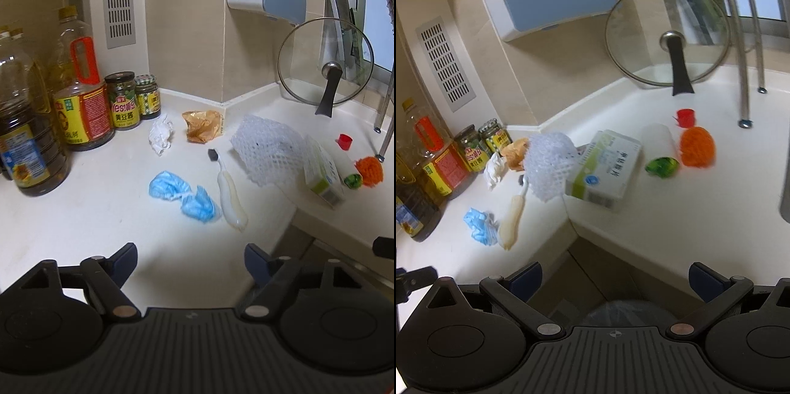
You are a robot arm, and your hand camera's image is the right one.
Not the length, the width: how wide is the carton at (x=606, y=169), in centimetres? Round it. 7 cm.
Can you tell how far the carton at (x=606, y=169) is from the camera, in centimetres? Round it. 29 cm.
